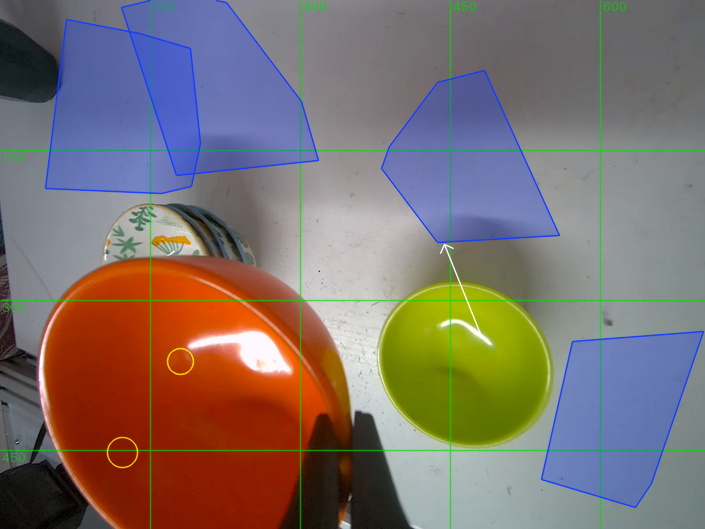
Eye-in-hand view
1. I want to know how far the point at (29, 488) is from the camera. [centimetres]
30.4 cm
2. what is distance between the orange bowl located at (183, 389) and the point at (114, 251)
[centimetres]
18.4 cm
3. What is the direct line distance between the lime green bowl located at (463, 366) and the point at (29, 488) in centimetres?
46.2 cm
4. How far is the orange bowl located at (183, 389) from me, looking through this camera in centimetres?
12.1 cm
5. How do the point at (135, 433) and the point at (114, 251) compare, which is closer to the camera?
The point at (135, 433)
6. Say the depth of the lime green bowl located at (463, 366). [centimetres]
24.8 cm
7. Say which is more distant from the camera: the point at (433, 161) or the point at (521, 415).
The point at (433, 161)
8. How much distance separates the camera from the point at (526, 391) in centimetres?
20.6 cm
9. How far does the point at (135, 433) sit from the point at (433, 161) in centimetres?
24.0 cm
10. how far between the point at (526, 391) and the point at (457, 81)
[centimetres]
21.4 cm
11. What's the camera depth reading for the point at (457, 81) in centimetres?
22.7 cm
